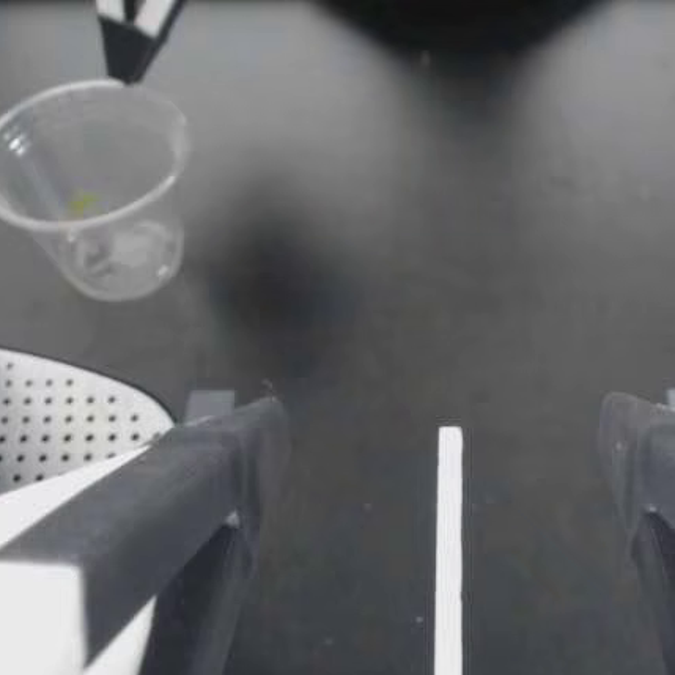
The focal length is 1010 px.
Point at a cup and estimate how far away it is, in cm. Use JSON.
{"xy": [81, 165], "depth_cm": 48.6}
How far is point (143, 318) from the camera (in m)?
0.475
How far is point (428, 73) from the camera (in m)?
0.567
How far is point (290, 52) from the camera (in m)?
0.578
